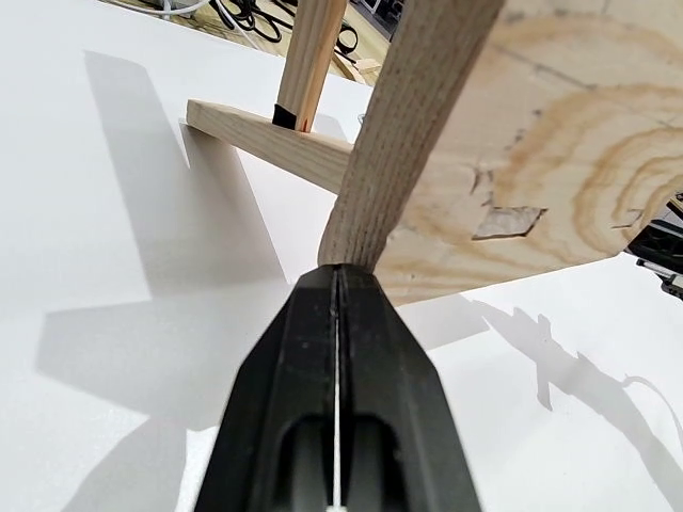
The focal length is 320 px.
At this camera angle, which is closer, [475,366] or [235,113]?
[235,113]

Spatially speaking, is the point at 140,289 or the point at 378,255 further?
the point at 140,289

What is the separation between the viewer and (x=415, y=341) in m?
0.065

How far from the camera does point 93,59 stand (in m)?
0.235

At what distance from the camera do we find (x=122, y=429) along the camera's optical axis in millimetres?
119

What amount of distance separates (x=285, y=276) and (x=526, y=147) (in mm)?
149

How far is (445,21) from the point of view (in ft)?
0.224

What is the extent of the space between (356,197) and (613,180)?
0.338ft

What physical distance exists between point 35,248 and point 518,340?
33.8cm

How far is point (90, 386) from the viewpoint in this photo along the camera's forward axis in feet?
0.400

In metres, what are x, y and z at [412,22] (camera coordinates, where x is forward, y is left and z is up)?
(0.072, -0.016, 0.054)

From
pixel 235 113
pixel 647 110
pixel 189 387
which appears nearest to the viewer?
pixel 647 110

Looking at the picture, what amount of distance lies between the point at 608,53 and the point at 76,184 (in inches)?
8.89

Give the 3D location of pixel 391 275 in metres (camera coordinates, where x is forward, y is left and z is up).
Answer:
(0.099, -0.016, -0.003)

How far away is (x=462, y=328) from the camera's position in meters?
0.262

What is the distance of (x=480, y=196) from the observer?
0.298 feet

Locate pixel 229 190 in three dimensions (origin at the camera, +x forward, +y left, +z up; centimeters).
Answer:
(22.5, 7.6, 5.1)

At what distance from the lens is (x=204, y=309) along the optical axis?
0.163 meters

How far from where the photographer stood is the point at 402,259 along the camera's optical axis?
0.314 feet

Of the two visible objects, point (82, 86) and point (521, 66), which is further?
point (82, 86)

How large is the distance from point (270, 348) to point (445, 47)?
0.240 feet

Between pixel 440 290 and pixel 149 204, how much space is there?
16.6 centimetres

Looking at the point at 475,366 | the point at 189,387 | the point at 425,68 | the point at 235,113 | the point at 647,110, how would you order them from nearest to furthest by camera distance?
the point at 425,68 < the point at 647,110 < the point at 189,387 < the point at 235,113 < the point at 475,366
